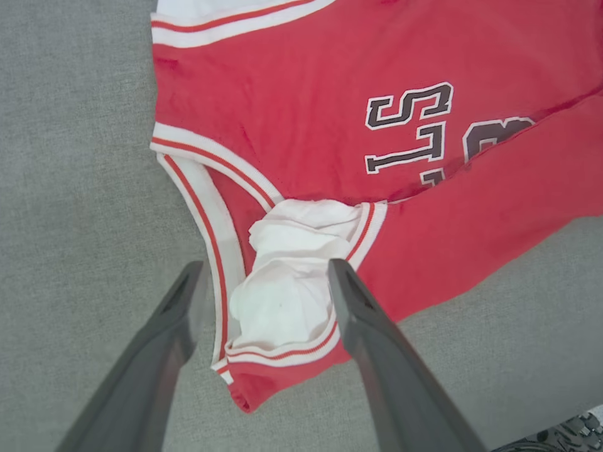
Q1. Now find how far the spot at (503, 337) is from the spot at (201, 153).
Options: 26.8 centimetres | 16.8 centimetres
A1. 26.8 centimetres

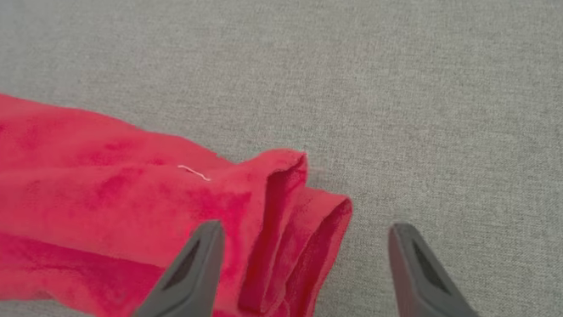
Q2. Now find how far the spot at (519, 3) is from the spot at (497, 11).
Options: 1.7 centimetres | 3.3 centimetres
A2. 1.7 centimetres

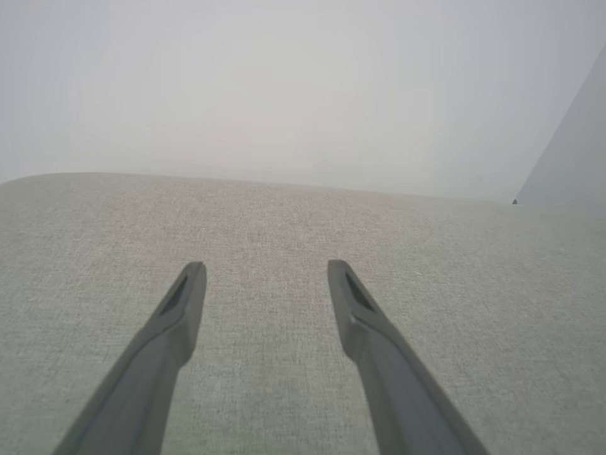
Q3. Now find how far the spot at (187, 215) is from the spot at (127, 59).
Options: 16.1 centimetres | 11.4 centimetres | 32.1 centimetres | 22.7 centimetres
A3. 32.1 centimetres

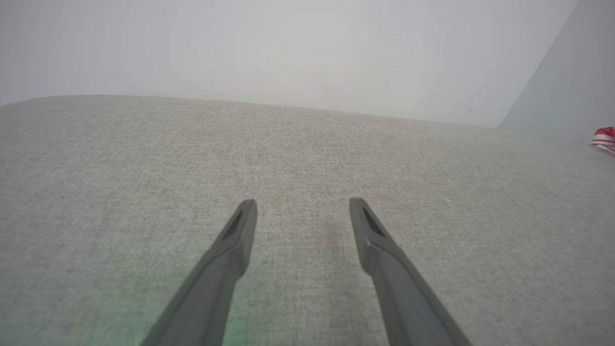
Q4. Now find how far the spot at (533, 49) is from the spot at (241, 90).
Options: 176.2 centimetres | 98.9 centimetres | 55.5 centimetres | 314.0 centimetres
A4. 55.5 centimetres

